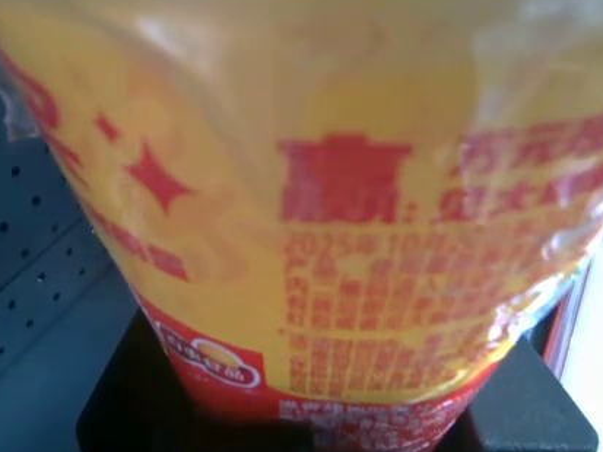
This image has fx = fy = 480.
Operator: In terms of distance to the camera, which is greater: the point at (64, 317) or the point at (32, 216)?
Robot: The point at (64, 317).
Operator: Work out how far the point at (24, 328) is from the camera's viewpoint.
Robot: 31.1 cm.
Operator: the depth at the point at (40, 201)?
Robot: 29.3 cm.
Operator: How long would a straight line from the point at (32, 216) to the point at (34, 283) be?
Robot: 4.9 cm.
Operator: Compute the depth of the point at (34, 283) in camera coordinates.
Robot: 30.8 cm.
